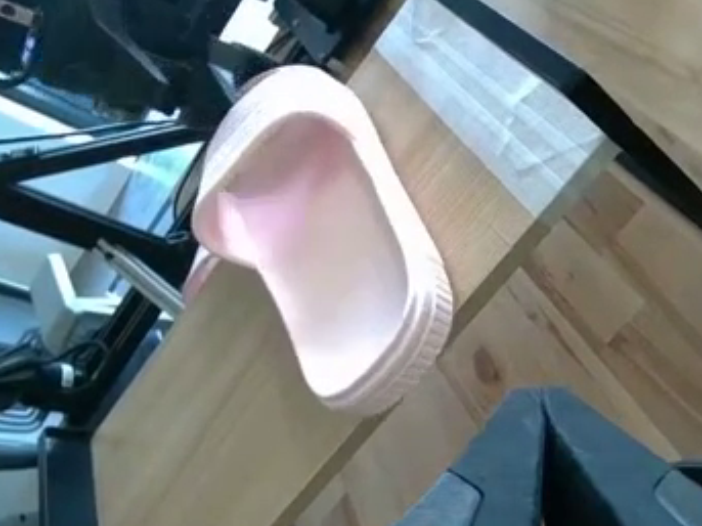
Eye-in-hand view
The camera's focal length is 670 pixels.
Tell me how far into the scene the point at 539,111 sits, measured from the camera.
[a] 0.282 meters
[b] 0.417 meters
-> a
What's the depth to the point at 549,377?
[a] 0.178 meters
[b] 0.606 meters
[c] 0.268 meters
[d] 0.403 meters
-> d
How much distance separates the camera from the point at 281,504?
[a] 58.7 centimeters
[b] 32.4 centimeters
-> b
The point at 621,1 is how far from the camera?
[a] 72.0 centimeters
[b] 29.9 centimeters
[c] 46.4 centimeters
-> c
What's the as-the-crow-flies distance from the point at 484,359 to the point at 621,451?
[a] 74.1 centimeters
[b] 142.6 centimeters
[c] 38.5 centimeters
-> c
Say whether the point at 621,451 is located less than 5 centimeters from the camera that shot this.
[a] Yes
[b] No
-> b
